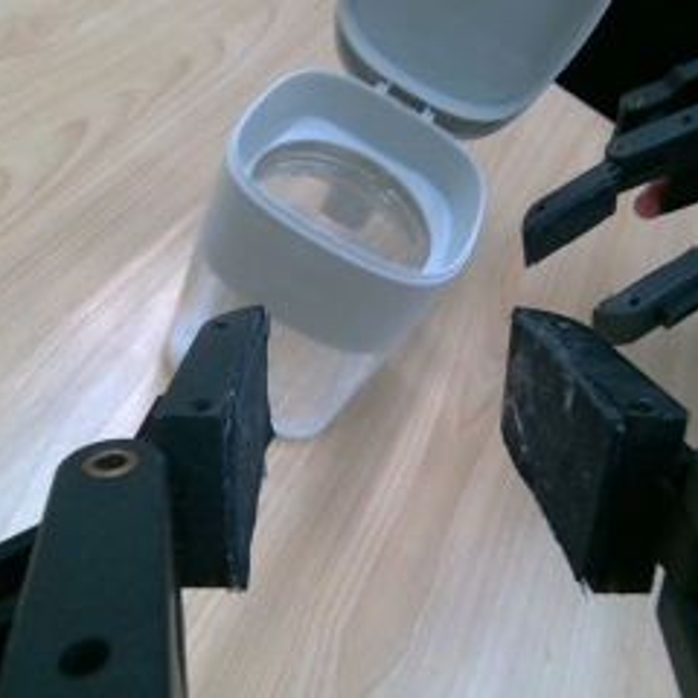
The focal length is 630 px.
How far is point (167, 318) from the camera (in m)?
0.25
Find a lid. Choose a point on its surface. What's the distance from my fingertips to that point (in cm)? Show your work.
Where the fingertips would meet: at (381, 360), depth ≈ 11.2 cm
Lid: at (469, 56), depth ≈ 20.0 cm
Ahead = object depth − fingertip depth = 20.0 − 11.2 = 8.8 cm
Right of the fingertips ≈ 3.6 cm
Down from the fingertips ≈ -9.5 cm
Straight-line distance = √(ahead² + right² + down²) = √(8.8² + 3.6² + (-9.5)²) = 13.4 cm
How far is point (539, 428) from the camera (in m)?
0.09
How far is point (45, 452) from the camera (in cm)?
20.7
